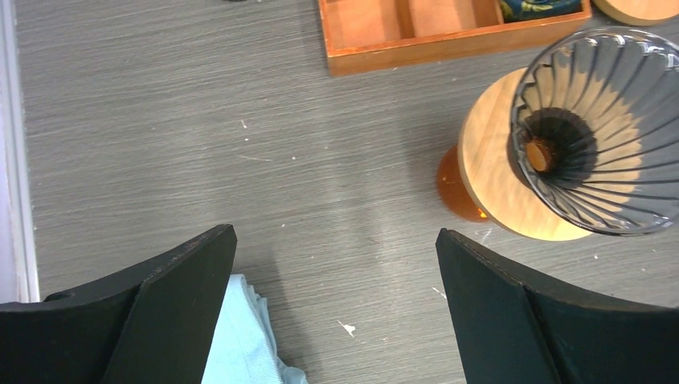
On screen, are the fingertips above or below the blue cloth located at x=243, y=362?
The fingertips appear above the blue cloth located at x=243, y=362 in the camera image.
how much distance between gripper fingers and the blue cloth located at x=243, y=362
Something like 8.5 inches.
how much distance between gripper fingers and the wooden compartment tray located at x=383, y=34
Something like 12.1 inches.
